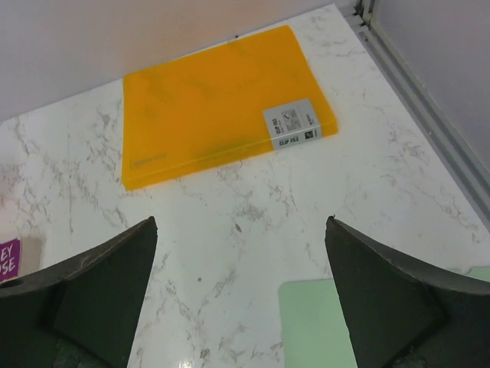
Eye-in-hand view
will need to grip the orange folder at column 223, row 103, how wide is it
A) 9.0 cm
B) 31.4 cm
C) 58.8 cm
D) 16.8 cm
B)
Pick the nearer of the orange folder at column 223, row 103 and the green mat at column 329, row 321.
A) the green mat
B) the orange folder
A)
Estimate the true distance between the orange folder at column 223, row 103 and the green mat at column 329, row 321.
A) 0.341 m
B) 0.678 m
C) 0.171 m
A)
